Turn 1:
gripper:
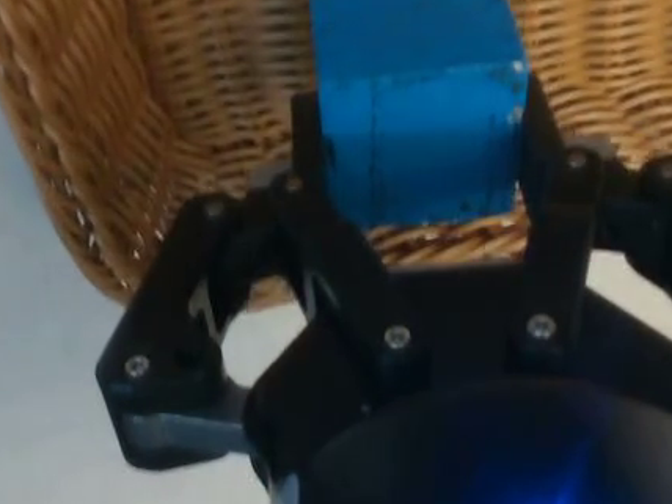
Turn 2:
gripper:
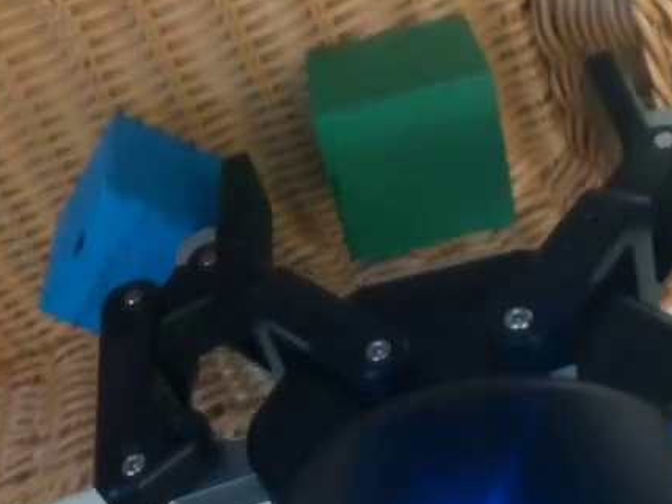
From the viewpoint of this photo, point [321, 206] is 0.333 meters away.
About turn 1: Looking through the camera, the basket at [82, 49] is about 0.271 meters away.
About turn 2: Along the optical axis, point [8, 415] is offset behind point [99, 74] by 0.048 meters.
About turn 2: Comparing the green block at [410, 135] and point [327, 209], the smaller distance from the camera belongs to the green block at [410, 135].
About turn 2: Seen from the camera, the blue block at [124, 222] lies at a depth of 0.270 meters.
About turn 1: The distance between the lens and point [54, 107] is 0.258 meters.
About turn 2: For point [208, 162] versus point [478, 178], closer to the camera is point [478, 178].
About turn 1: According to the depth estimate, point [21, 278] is 0.380 meters from the camera.
